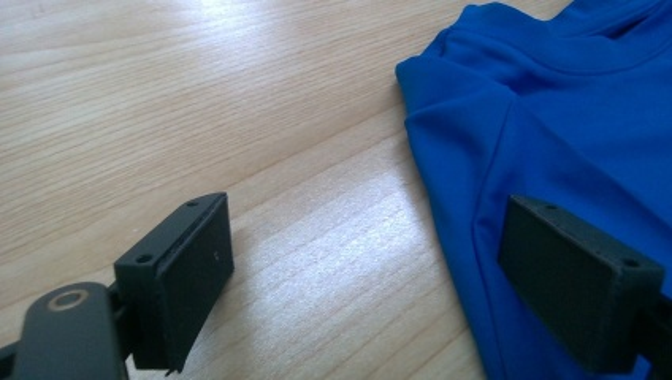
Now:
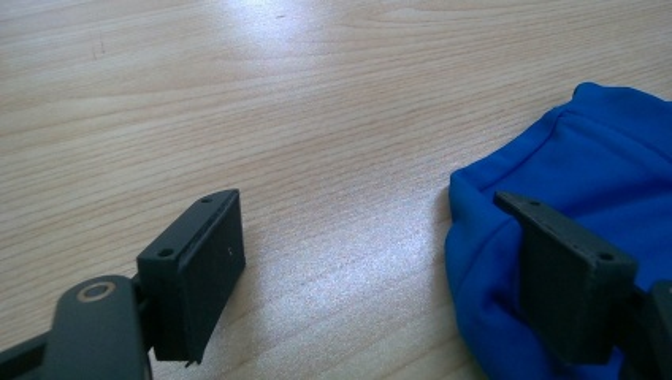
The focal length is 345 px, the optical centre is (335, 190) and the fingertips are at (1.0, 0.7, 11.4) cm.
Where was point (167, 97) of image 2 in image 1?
[110, 45]
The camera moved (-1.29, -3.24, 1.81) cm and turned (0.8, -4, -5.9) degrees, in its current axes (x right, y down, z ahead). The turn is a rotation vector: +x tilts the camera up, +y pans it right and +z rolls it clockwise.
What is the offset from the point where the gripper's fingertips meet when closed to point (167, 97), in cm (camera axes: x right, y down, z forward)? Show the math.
In image 1: (110, 45)
Lens distortion: small
Without the rotation = (110, 45) rotated by (-0.8, 4, 5.9) degrees = (159, 36)
Parallax in y = 36 - 97 = -61 px
Pixels from centre = 36 - 190 = -154 px
Depth = (focal length * move down - pixels from centre * move ahead) / parallax = (345 * (-3.24) - (-154) * 1.81) / (-61) = (-1117.8 - (-278.74)) / (-61) = -839.06 / (-61) = 13.8 cm
Right of the camera = (x - centre x) * depth / focal length = (167 - 335) * 13.8 / 345 = -6.7 cm
Down from the camera = (y - centre y) * depth / focal length = (97 - 190) * 13.8 / 345 = -3.7 cm
Offset = (right, down, depth) - fingertips = (-6.7, -3.7, 13.8) - (1.0, 0.7, 11.4) = (-7.7, -4.4, 2.4) cm
If I closed now, would that point be between the fingertips? no
